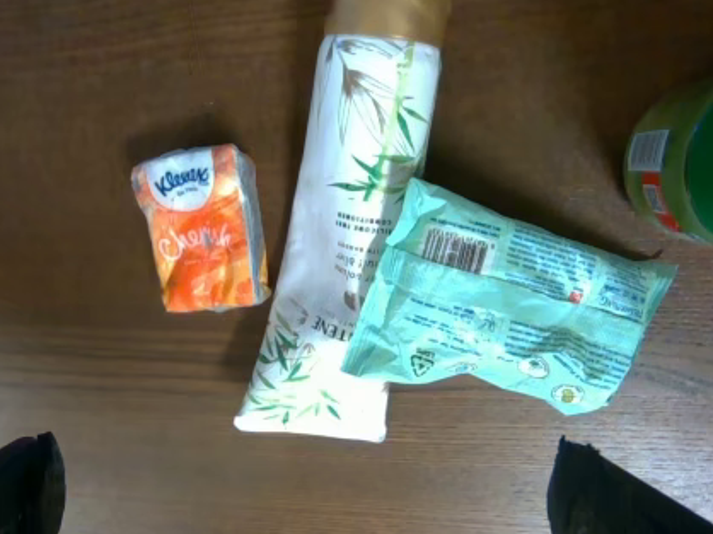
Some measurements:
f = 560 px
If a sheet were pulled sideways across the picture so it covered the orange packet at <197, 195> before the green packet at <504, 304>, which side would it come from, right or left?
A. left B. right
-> A
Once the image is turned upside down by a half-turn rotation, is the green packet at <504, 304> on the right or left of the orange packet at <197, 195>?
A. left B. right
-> A
